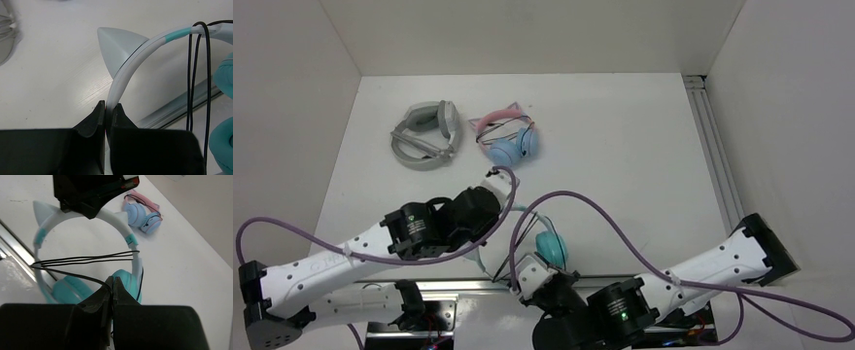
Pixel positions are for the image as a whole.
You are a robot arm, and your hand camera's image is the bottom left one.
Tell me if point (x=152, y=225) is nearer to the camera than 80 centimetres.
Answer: Yep
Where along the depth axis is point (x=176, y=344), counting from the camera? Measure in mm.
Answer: Maybe 29 millimetres.
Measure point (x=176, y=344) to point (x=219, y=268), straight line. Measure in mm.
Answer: approx 857 millimetres
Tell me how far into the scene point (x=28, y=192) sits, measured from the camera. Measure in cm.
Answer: About 41.7 centimetres.
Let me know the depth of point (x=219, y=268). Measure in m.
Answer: Roughly 0.724 metres from the viewpoint.
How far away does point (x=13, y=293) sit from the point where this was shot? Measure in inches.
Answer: Maybe 11.8 inches.
